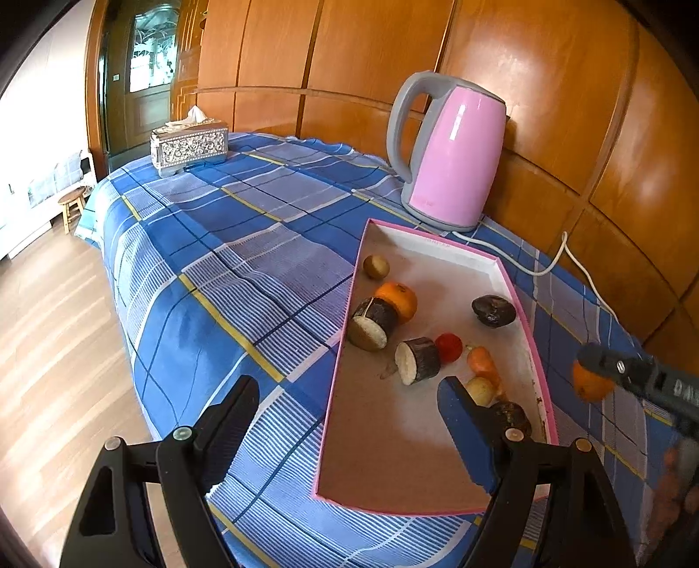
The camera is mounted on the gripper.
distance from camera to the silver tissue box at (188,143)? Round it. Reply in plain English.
Looks like 41 centimeters.

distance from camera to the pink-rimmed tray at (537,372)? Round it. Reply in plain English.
Looks like 20 centimeters.

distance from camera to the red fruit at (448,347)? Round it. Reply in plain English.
Looks like 21 centimeters.

